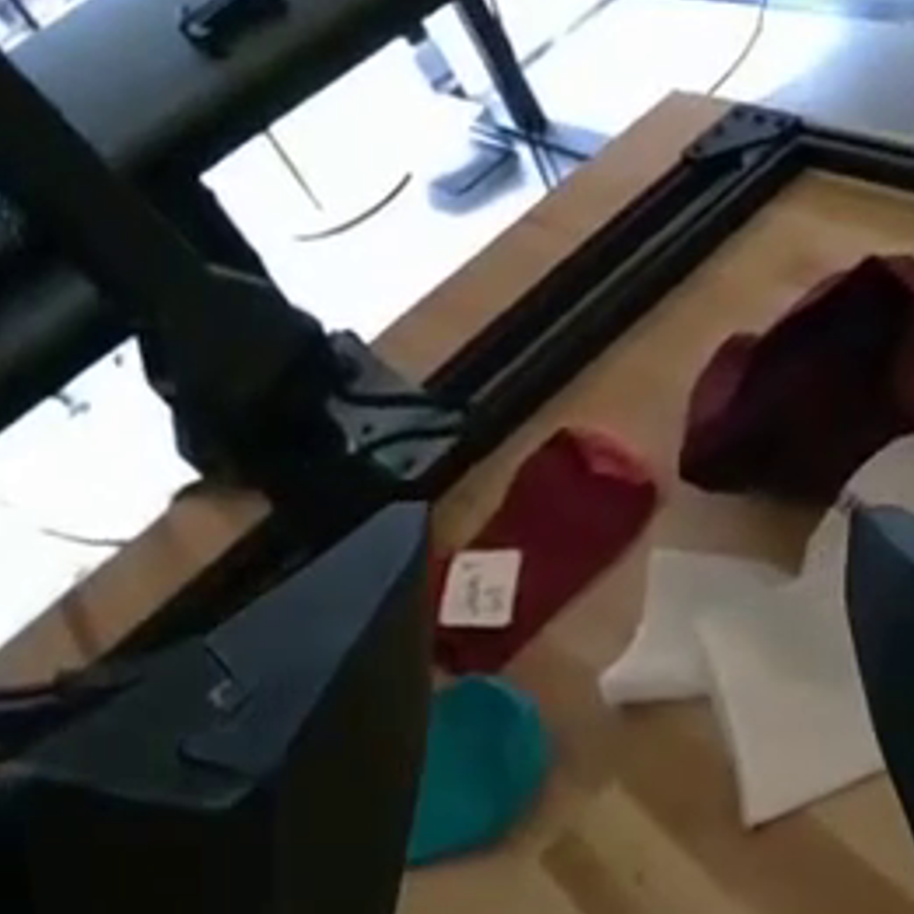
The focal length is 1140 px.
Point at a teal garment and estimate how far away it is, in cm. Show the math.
Location: (488, 754)
Edge pixels: (473, 848), (499, 682)
Span in the image = sqrt((499 - 473)^2 + (848 - 682)^2) = 168 px
Real span ≈ 7.0 cm
Depth = focal length * real span / span in the image = 1140 * 7.0 / 168 = 47.5 cm
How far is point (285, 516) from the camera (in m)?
0.66
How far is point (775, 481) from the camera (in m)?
0.52
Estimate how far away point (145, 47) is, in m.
1.10
